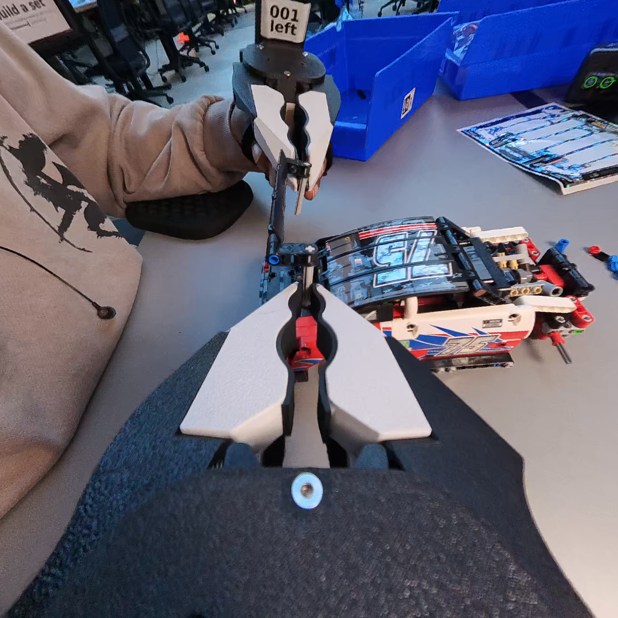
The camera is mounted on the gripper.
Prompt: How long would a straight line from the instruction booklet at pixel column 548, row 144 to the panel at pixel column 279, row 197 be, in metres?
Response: I get 0.406 metres.

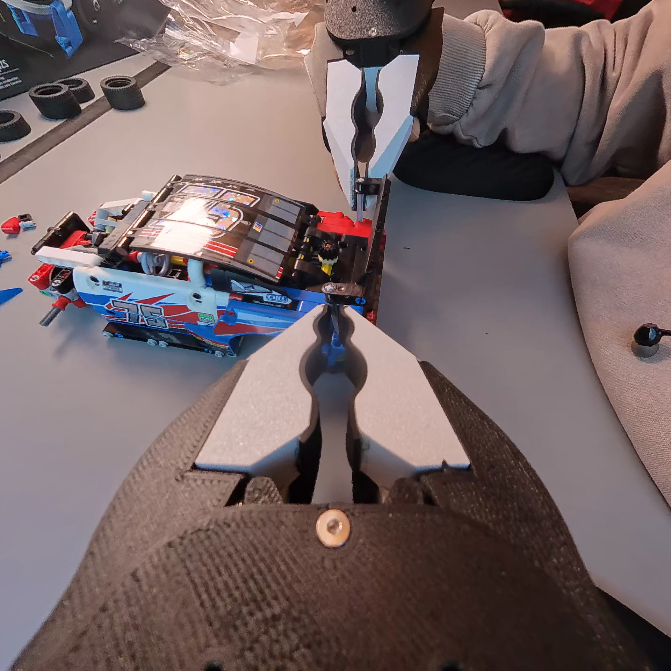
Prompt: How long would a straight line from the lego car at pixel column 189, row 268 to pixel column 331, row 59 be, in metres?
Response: I get 0.181 metres.

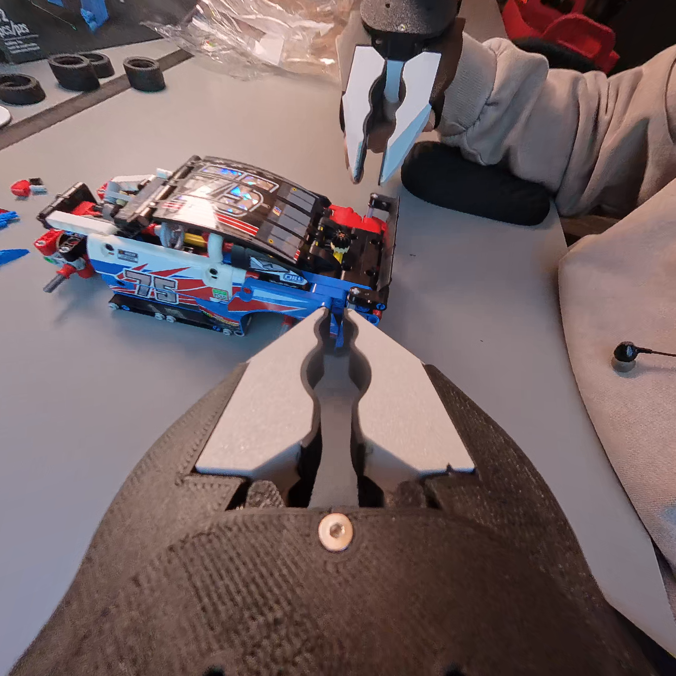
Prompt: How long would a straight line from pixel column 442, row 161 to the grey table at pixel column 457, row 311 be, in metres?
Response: I get 0.213 metres.

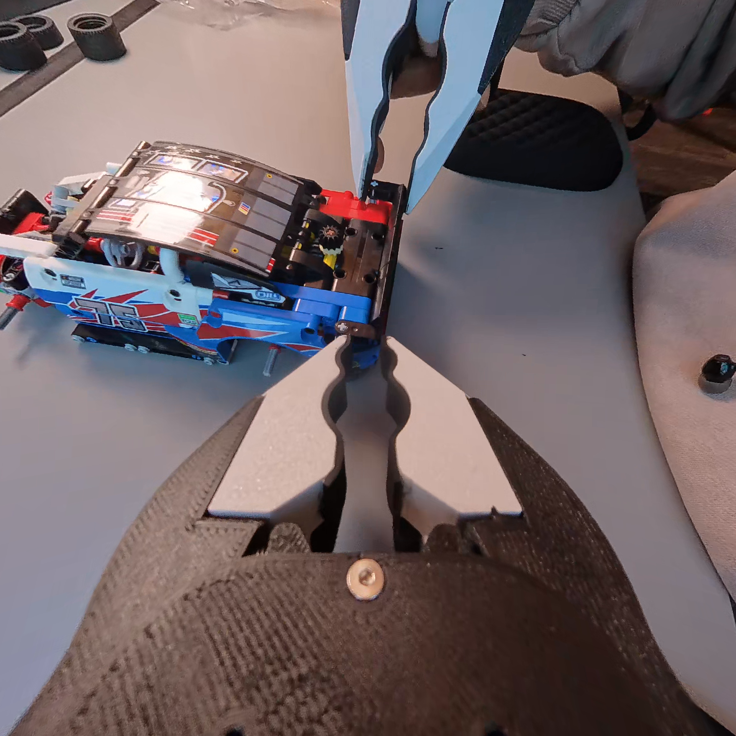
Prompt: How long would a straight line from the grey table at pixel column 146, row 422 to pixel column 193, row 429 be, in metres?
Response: I get 0.026 metres.

